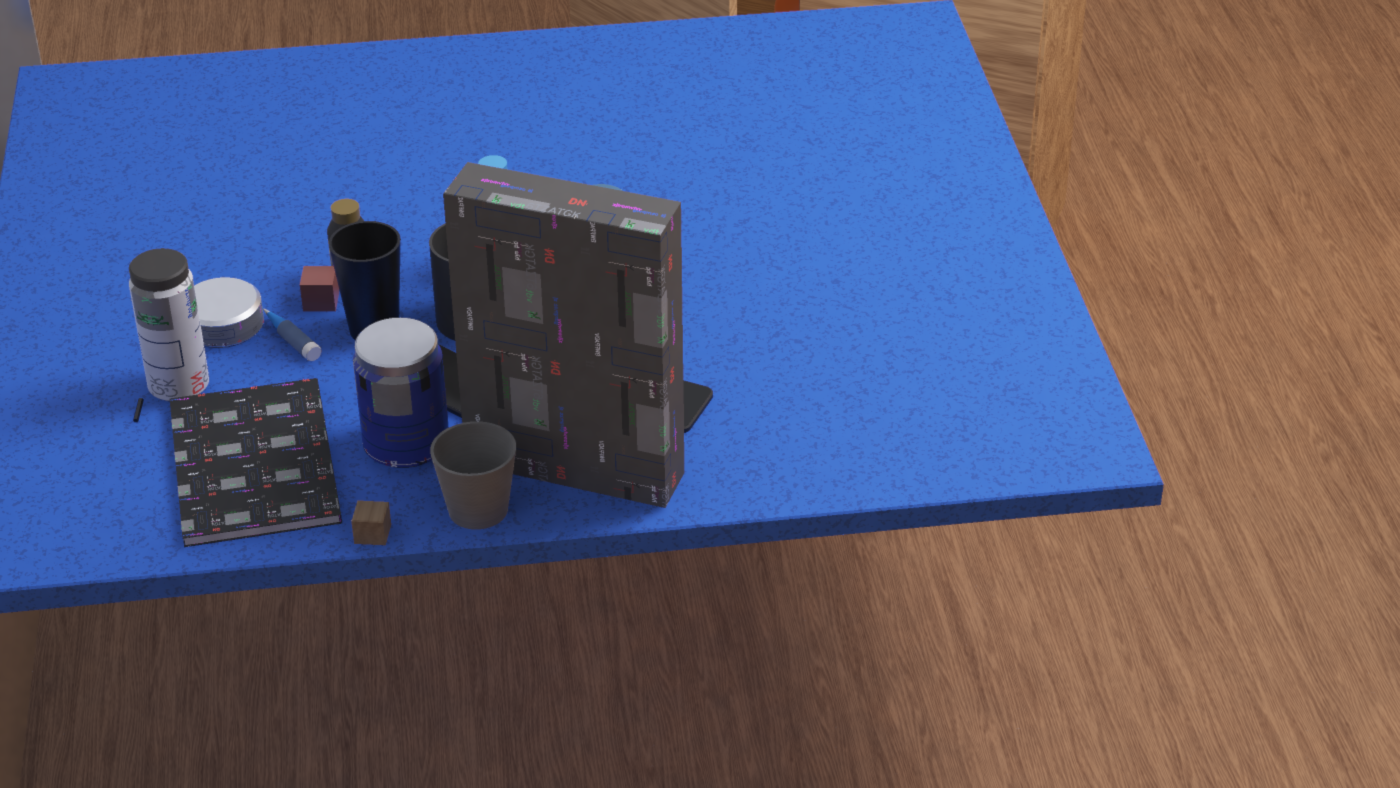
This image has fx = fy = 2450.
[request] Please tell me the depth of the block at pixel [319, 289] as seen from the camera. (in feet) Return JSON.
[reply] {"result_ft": 8.4}
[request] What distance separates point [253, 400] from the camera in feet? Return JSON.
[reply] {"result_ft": 8.0}
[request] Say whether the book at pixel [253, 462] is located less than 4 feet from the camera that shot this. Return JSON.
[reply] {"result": false}
